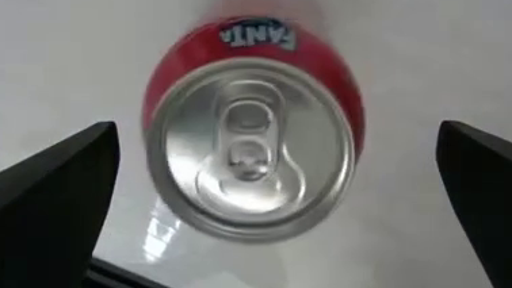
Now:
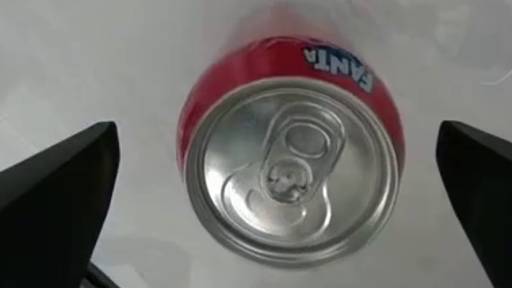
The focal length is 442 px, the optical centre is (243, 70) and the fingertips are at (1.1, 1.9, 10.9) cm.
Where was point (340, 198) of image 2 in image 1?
[305, 159]
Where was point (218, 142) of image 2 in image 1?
[174, 145]
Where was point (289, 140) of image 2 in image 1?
[233, 121]
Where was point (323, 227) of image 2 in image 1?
[300, 191]
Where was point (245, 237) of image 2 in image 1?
[235, 223]
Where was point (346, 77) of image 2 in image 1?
[265, 44]
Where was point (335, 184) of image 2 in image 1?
[294, 148]
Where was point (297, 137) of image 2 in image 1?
[241, 116]
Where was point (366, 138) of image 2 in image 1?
[305, 96]
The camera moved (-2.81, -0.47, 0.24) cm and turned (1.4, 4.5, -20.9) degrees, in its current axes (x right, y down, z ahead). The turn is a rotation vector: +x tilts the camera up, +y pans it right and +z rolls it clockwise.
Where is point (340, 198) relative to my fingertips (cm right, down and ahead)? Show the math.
In image 1: (305, 159)
Lens distortion: small
With the camera's turn undone = (305, 159) rotated by (-1.4, -4.5, 20.9) degrees = (233, 180)
Shift in x = 233 − 340 = -107 px
Pixels from centre = 233 − 243 = -10 px
Depth = (focal length × move right − pixels from centre × move ahead) / shift = (442 × (-2.81) − (-10) × 0.24) / (-107) = (-1242.02 − (-2.4)) / (-107) = -1239.62 / (-107) = 11.6 cm
Right of the camera = (x − centre x) × depth / focal length = (340 − 243) × 11.6 / 442 = 2.5 cm
Down from the camera = (y − centre y) × depth / focal length = (198 − 70) × 11.6 / 442 = 3.4 cm
From the fingertips = (right, down, depth) − fingertips = (2.5, 3.4, 11.6) − (1.1, 1.9, 10.9) = (1.4, 1.5, 0.7) cm
Between the fingers? maybe
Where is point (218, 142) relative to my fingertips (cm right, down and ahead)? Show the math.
In image 1: (174, 145)
Lens distortion: small
With the camera's turn undone = (174, 145) rotated by (-1.4, -4.5, 20.9) degrees = (114, 121)
Shift in x = 114 − 218 = -104 px
Pixels from centre = 114 − 243 = -129 px
Depth = (focal length × move right − pixels from centre × move ahead) / shift = (442 × (-2.81) − (-129) × 0.24) / (-104) = (-1242.02 − (-30.96)) / (-104) = -1211.06 / (-104) = 11.6 cm
Right of the camera = (x − centre x) × depth / focal length = (218 − 243) × 11.6 / 442 = -0.7 cm
Down from the camera = (y − centre y) × depth / focal length = (142 − 70) × 11.6 / 442 = 1.9 cm
From the fingertips = (right, down, depth) − fingertips = (-0.7, 1.9, 11.6) − (1.1, 1.9, 10.9) = (-1.8, 0.0, 0.7) cm
Between the fingers? maybe
